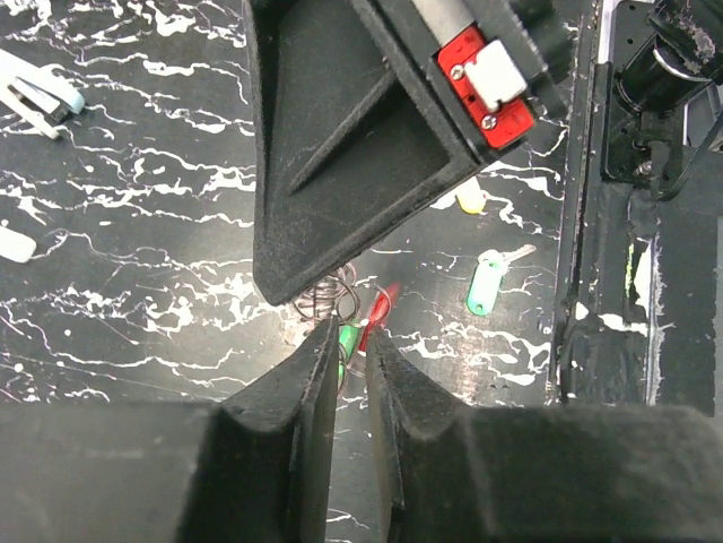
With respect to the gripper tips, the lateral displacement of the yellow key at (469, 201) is 4.1in to the right.
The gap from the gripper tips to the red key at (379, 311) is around 9.2in.
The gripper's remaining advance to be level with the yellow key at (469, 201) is 9.0in.
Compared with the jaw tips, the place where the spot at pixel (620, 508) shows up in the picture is lower.
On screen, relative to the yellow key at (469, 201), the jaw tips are lower.
